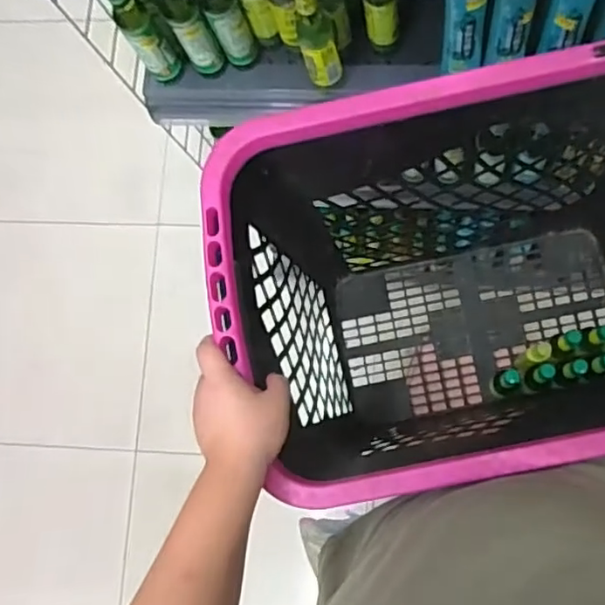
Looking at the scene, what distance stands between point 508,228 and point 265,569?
0.70 m

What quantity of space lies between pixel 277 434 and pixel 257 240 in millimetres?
240

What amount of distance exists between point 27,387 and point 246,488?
1.70 meters

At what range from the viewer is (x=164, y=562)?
433 millimetres

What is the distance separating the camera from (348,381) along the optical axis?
0.95m

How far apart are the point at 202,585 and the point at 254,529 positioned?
1.929 feet

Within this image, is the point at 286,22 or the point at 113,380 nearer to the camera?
the point at 286,22

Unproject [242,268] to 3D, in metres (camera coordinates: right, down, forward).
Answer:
(-0.057, -0.032, 0.619)

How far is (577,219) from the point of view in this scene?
2.991 ft

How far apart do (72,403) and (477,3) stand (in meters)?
1.89

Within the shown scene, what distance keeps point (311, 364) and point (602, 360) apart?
0.38 metres

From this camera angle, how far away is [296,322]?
0.76 meters

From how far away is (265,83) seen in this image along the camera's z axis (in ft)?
2.64

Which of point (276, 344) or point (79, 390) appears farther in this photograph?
point (79, 390)

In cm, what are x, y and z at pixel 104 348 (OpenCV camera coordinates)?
(-66.8, 17.0, 215.8)

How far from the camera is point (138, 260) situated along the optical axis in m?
2.25

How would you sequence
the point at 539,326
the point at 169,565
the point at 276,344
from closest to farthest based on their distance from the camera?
1. the point at 169,565
2. the point at 276,344
3. the point at 539,326

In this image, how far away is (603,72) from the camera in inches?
21.32

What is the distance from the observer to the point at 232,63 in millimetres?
772

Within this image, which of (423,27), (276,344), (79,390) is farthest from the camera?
(79,390)

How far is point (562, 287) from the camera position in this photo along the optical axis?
3.056ft

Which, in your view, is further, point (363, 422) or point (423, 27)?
point (363, 422)

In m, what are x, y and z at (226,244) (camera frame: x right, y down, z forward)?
(-0.069, -0.053, 0.588)
